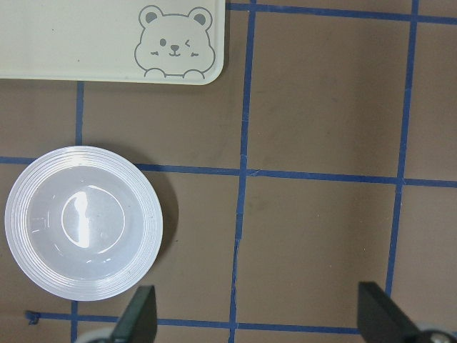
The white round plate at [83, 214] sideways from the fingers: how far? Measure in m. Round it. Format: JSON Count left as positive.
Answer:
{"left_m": 0.23}
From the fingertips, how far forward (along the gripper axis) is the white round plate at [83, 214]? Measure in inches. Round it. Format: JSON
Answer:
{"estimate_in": 13}
